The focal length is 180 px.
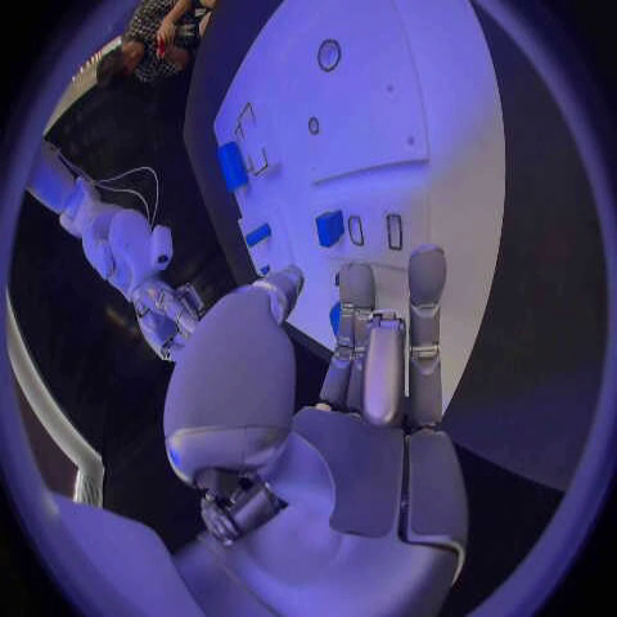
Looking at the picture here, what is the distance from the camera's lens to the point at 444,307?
12.5cm

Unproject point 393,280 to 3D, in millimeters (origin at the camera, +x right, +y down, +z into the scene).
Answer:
(74, -20, 146)

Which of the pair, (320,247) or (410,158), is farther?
(320,247)

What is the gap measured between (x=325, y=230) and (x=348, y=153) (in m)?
0.056

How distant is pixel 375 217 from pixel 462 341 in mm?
119

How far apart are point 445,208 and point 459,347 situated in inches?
4.09

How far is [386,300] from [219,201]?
425 mm

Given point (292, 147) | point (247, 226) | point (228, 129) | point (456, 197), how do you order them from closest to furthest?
1. point (456, 197)
2. point (292, 147)
3. point (228, 129)
4. point (247, 226)

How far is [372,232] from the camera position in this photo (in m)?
0.137

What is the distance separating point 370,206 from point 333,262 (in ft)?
0.252

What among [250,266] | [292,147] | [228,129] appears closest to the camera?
[292,147]

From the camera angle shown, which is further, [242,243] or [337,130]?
[242,243]

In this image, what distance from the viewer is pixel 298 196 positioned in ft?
0.591

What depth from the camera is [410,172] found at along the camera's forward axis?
0.095m

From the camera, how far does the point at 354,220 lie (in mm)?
144

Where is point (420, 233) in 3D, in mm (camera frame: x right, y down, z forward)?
(80, -44, 108)

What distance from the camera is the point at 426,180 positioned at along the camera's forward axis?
9.0 centimetres

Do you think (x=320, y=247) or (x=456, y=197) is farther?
(x=320, y=247)

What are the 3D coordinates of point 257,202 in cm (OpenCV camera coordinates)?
(-8.4, -13.1, 24.4)

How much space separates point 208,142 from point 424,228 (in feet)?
1.412

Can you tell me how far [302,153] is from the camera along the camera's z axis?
0.146 metres

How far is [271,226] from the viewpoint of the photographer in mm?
241

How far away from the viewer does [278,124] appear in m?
0.145
